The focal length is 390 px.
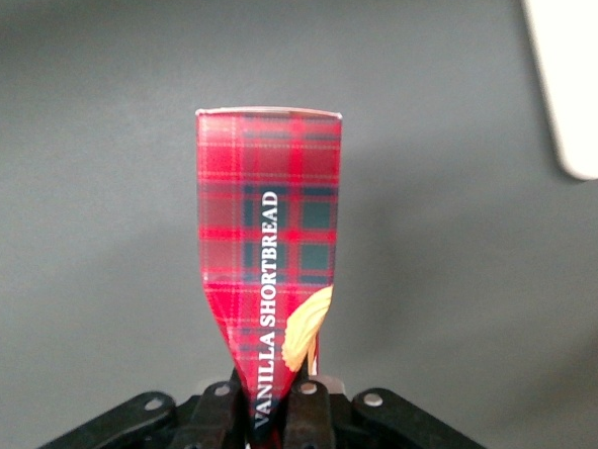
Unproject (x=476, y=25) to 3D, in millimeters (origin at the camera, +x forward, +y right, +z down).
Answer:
(375, 170, -190)

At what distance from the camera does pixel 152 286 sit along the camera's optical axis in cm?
41.1

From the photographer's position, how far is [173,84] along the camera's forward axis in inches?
14.82

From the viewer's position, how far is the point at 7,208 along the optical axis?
0.39 meters

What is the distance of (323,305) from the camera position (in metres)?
0.12

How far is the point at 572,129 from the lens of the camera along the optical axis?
0.39 meters

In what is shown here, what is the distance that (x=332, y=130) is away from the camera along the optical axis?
0.11 meters

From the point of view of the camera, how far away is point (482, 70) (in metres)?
0.38

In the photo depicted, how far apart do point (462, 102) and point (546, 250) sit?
183mm

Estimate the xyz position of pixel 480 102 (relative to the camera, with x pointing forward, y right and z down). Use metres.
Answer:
(0.388, 0.179, -0.121)

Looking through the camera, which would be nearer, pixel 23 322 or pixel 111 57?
pixel 111 57

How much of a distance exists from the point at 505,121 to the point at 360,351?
28.3 centimetres

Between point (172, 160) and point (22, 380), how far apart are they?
29.6 centimetres

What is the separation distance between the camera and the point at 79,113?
0.38 metres

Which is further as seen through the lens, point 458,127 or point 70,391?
point 70,391

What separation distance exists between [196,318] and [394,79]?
317 mm

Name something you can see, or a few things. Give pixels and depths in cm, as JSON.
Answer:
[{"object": "tartan box", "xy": [268, 233], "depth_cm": 11.1}]
